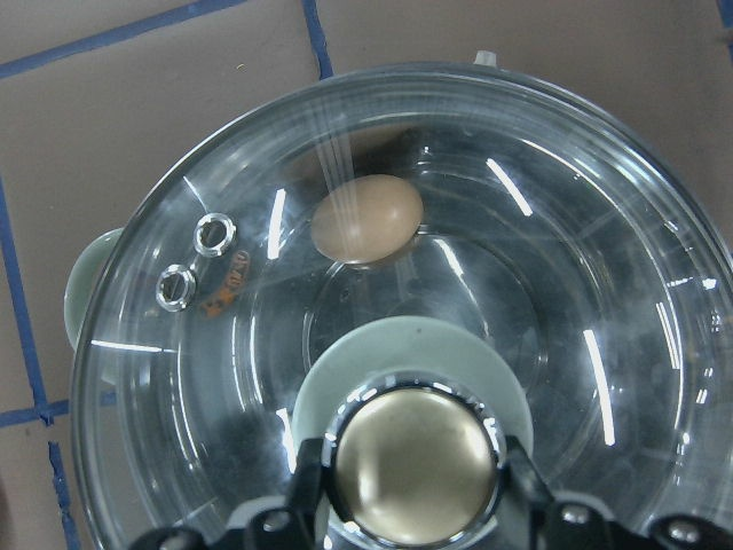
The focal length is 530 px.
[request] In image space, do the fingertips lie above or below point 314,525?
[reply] Above
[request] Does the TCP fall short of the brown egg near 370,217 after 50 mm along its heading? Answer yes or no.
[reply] Yes
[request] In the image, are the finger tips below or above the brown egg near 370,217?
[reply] Below
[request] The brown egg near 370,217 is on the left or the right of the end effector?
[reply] Left
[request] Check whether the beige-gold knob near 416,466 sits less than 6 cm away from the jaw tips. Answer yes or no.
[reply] Yes
